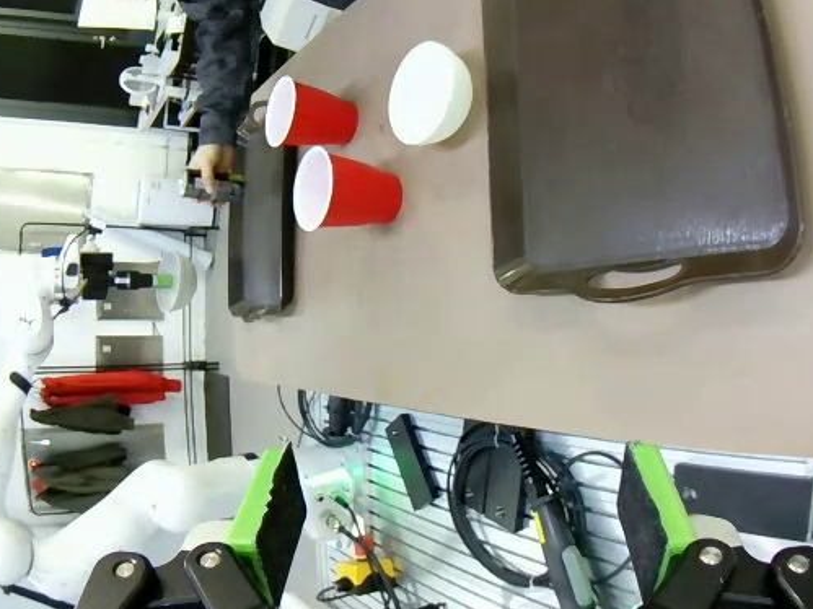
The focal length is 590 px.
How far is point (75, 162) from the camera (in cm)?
333.6
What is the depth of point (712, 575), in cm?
9.6
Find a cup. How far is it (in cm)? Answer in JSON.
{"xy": [338, 192], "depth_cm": 64.0}
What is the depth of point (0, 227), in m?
3.014
